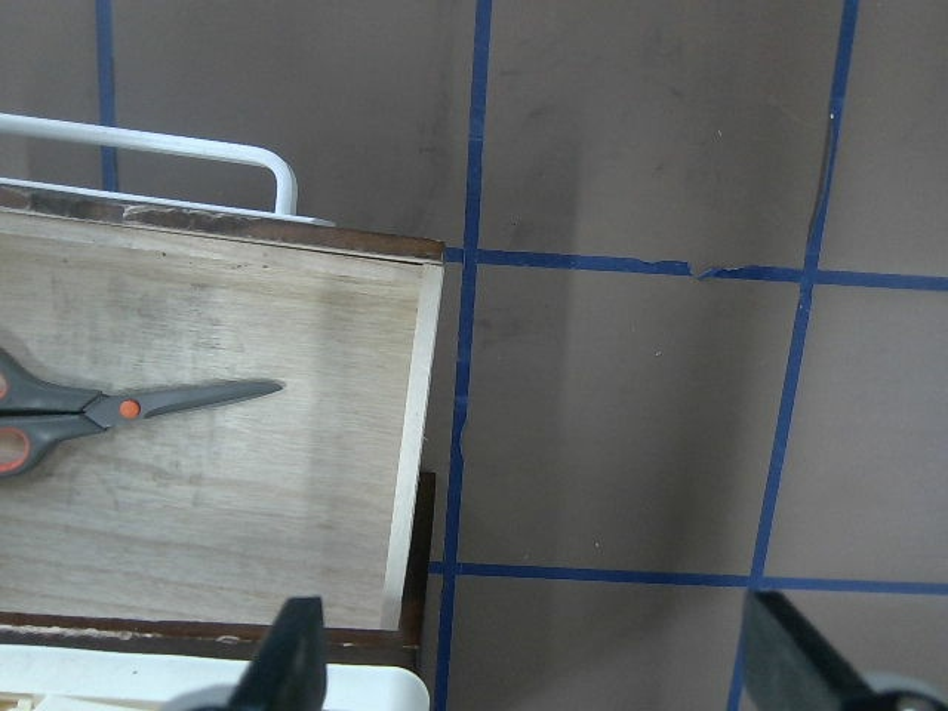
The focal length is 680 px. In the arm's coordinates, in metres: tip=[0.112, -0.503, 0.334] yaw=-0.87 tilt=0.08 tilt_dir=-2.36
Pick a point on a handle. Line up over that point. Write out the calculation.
Handle: pixel (15, 125)
Spot straight below the gripper: (491, 358)
Error right in the picture ~ -0.224 m
Error up in the picture ~ 0.142 m
Picture right, in the arm's axes = (cos(yaw), sin(yaw)) = (cos(-0.87), sin(-0.87)) = (0.645, -0.764)
Picture up, in the arm's axes = (-sin(yaw), cos(yaw)) = (0.764, 0.645)
Move = error right * picture right + error up * picture up = -0.224 * (0.645, -0.764) + 0.142 * (0.764, 0.645) = (-0.036, 0.263) m
Target = tip + move = (0.112, -0.503) + (-0.036, 0.263) = (0.076, -0.240) m
Length of the move = sqrt((-0.036)**2 + 0.263**2) = 0.265 m
Lined up already (within 0.02 m)? 0.265 >= 0.02, so no
